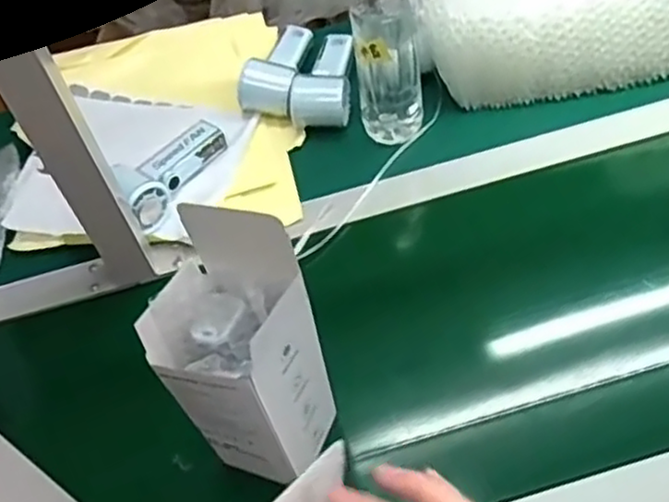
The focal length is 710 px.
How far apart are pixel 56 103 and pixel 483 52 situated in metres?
0.42

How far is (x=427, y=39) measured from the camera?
0.75 meters

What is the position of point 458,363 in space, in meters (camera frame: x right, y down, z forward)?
(0.219, 0.199, 1.267)

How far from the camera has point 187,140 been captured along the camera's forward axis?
0.75m

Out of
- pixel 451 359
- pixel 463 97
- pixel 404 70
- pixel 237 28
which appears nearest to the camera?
pixel 404 70

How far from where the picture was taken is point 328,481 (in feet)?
1.08

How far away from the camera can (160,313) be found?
0.45 metres

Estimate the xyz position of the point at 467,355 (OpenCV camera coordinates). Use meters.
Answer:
(0.235, 0.185, 1.262)

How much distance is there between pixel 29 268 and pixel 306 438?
37.1 centimetres

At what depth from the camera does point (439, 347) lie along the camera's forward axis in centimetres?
126.1

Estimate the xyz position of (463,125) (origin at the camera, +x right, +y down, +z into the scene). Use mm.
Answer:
(144, -140, 796)

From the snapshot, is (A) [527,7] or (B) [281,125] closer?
(A) [527,7]

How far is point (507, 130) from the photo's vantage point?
2.638 feet

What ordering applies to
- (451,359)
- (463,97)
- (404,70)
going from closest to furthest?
(404,70), (463,97), (451,359)

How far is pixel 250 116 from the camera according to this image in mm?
815

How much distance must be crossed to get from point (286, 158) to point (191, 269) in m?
0.33

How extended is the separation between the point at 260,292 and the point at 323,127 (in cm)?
39.6

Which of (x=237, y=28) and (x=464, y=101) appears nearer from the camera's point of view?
(x=464, y=101)

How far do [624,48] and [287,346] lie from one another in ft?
1.68

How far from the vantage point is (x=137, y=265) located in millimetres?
671

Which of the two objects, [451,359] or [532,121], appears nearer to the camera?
[532,121]

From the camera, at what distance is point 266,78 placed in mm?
789

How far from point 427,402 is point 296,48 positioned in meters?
0.71
